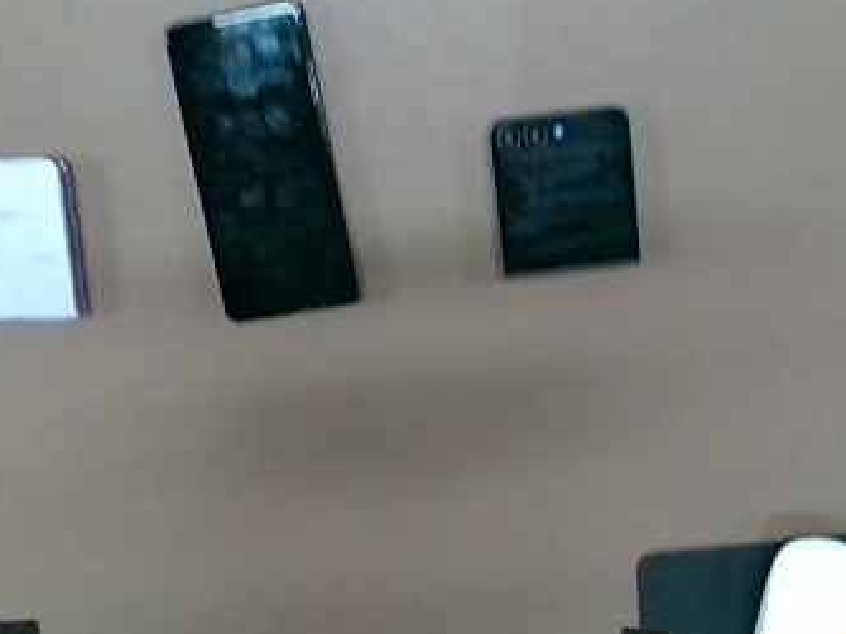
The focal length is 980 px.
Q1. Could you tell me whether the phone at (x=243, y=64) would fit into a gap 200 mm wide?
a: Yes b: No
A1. a

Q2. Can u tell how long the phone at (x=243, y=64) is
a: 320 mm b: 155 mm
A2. b

